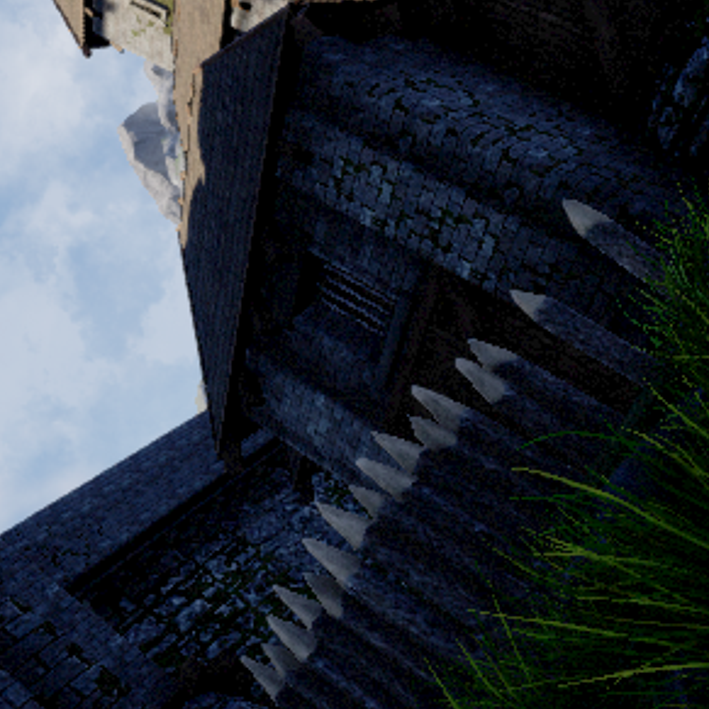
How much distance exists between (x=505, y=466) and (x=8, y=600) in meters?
4.21

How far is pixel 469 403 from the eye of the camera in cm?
1058

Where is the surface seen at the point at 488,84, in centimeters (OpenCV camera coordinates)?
(187, -367, 1108)

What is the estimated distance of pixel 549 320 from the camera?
21.2ft

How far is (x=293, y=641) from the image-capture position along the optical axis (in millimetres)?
5740

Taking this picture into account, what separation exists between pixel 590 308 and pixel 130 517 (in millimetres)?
17236

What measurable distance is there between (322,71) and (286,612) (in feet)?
52.0

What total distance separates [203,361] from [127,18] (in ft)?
60.6

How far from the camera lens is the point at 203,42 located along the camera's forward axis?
18.9 meters

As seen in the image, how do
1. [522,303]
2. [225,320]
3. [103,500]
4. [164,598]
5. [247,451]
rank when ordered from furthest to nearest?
[247,451] → [103,500] → [164,598] → [225,320] → [522,303]

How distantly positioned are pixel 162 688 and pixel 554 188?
944 cm

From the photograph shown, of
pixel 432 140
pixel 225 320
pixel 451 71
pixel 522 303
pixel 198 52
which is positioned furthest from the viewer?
pixel 198 52

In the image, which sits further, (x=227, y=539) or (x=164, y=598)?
(x=227, y=539)

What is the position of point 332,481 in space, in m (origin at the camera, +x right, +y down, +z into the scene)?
(-0.72, 4.40, 26.27)

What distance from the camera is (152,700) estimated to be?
38.9 ft

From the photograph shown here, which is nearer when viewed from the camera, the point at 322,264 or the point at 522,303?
the point at 522,303

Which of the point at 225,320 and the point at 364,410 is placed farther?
the point at 225,320

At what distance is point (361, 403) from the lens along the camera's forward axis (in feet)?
38.6

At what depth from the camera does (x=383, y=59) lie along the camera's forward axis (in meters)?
10.8

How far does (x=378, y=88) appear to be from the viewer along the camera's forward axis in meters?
9.77

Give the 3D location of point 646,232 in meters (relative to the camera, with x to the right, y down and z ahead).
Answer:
(3.17, -1.28, 8.45)

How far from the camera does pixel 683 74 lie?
9909mm

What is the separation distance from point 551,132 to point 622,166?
3.31 ft
